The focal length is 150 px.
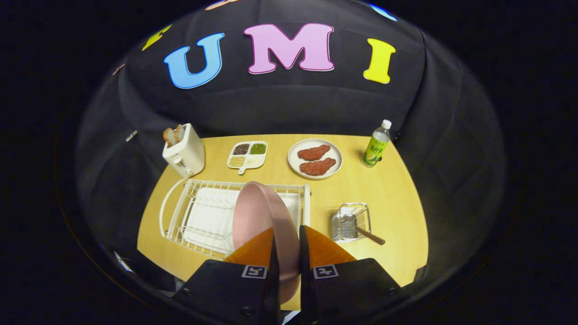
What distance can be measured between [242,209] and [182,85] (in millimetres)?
717

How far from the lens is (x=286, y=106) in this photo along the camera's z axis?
0.618m

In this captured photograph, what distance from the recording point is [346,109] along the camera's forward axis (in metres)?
0.635

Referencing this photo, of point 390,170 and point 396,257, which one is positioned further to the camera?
point 390,170

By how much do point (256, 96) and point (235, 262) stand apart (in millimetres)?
662

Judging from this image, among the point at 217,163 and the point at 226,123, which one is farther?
the point at 226,123

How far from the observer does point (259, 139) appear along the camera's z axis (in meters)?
0.646

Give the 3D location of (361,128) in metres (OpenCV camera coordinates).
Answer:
(0.381, -0.253, 0.730)

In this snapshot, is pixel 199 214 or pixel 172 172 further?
pixel 172 172

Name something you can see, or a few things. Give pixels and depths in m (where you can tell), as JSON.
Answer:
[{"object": "white toaster", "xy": [184, 151], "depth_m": 0.414}, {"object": "little wire basket", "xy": [350, 220]}, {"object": "pink plate", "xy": [259, 211]}, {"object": "white dish rack", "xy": [199, 211], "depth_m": 0.398}, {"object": "spoon", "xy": [369, 235]}, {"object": "white cap", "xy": [386, 124], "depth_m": 0.370}]

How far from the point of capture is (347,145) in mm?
598

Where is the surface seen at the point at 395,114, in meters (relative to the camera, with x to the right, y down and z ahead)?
(0.601, -0.355, 0.648)

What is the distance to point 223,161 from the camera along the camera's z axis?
56.2cm

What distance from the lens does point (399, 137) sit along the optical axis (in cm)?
79.8

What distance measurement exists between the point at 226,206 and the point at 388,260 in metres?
0.532

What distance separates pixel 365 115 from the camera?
0.658 meters

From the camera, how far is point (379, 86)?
514mm

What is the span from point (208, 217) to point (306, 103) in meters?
0.646
